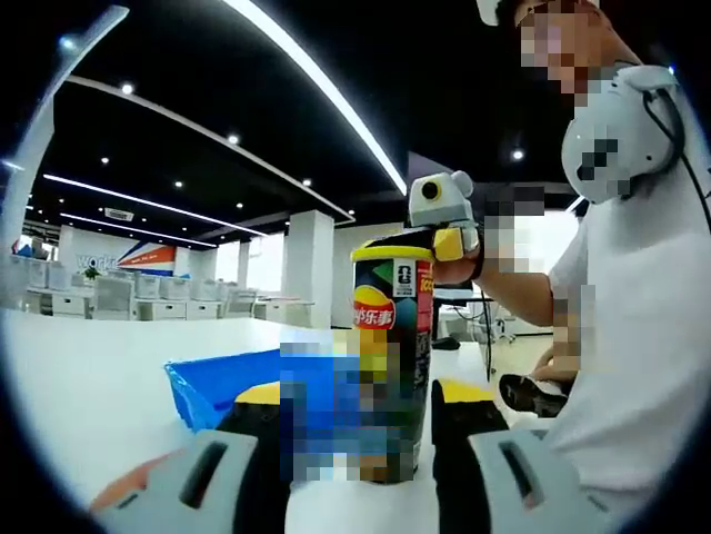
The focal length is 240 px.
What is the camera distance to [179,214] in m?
4.26

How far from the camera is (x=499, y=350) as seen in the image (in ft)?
10.00

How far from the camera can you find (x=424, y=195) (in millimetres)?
277

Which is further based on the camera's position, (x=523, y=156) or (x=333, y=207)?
(x=333, y=207)

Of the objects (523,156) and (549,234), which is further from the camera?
(549,234)

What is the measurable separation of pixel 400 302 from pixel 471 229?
157 millimetres

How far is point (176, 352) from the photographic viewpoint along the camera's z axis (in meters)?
0.42

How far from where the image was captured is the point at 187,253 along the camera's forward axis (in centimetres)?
532.0

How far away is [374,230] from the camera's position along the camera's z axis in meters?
5.30

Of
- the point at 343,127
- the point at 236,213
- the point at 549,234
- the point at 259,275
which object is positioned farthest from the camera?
the point at 259,275

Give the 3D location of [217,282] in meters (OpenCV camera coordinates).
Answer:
(-1.657, 0.121, 2.288)

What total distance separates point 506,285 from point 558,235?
15.612 ft

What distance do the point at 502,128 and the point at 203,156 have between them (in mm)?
4140

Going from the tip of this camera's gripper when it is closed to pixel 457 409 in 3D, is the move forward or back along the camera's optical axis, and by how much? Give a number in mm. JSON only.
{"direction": "back", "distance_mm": 51}

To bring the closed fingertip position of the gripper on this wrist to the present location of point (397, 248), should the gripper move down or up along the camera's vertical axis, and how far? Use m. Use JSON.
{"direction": "up", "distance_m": 0.066}

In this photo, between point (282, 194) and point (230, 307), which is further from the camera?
point (282, 194)

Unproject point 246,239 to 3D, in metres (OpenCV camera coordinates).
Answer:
(-3.227, -0.869, 5.845)

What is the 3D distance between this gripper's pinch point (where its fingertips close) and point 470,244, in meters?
0.18

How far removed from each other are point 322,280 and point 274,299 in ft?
4.84

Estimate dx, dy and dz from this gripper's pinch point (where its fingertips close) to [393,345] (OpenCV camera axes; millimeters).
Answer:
(23, 0, 30)

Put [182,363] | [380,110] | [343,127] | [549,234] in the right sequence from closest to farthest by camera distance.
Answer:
[182,363]
[380,110]
[343,127]
[549,234]

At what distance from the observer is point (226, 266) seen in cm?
567.6

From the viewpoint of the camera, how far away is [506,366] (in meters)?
2.36

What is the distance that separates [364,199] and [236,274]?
3.94 m

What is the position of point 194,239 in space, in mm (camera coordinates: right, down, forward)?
(-4682, -878, 5252)

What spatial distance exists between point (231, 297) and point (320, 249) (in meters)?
2.31

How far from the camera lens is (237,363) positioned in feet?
0.97
